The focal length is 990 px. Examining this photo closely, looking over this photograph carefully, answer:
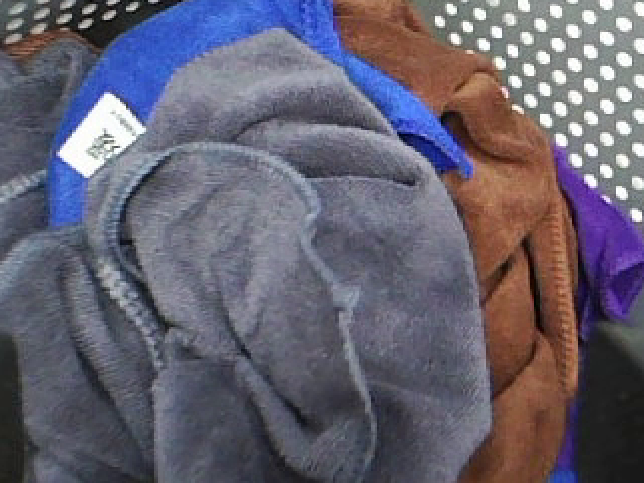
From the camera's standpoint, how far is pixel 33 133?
0.31m

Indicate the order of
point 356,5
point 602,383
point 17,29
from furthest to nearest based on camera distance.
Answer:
point 356,5 → point 17,29 → point 602,383

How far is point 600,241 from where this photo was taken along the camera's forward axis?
0.39 m

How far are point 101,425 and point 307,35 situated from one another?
0.15m

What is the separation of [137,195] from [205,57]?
0.07m

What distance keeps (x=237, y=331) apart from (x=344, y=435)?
53 mm

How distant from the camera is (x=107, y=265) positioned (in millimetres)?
279

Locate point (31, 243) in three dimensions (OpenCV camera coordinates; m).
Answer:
(-0.078, 0.000, 0.265)

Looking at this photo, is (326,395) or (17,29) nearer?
(326,395)

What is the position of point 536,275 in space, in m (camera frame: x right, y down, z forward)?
(0.076, 0.012, 0.356)

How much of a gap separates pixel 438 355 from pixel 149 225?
0.10 meters

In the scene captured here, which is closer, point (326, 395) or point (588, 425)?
point (588, 425)

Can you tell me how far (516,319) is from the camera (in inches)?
13.48

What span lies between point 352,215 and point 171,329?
64 mm

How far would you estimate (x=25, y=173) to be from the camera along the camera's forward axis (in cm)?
30.6

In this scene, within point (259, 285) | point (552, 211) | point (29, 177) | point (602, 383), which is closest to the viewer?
point (602, 383)

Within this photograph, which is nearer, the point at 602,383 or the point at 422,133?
the point at 602,383

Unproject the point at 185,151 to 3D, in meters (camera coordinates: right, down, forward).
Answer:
(-0.036, -0.024, 0.262)

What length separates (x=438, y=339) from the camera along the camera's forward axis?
0.31m

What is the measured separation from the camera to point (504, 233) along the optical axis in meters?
0.34

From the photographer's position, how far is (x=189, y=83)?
0.986ft

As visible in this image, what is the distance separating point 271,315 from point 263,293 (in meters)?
0.01

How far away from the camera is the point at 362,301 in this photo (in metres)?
0.31
